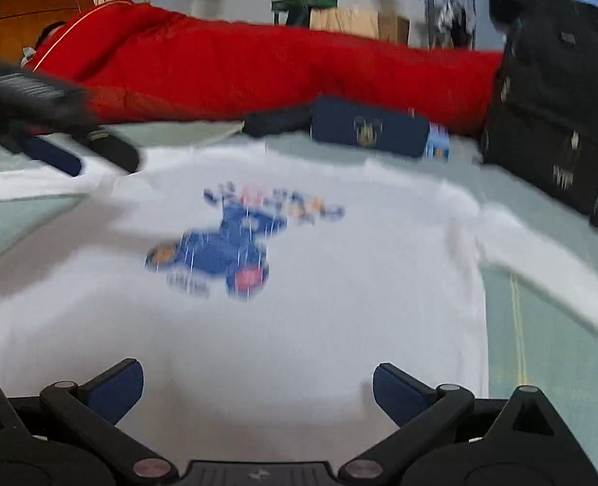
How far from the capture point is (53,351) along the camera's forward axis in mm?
187

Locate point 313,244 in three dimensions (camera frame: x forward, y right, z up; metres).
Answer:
(0.306, 0.013, -0.001)

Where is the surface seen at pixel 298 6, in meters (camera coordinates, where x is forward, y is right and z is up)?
(1.661, 0.036, 1.297)

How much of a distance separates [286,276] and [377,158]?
36.1 cm

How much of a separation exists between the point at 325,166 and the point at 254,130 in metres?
0.20

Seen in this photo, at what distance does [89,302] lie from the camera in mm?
227

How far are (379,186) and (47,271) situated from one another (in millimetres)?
365

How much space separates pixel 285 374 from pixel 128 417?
9.1 centimetres

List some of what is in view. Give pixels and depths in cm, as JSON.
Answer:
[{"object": "white shirt", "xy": [271, 326], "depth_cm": 22.4}]

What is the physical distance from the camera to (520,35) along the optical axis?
0.52m

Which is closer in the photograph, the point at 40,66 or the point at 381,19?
the point at 40,66

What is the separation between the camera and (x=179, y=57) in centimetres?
75.7

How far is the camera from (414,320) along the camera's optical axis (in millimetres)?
232

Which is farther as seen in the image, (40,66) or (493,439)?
(40,66)

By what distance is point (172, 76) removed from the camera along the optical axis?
0.72 m

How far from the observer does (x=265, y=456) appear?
0.15 meters

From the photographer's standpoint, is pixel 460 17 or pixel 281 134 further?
pixel 460 17

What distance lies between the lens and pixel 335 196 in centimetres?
38.9
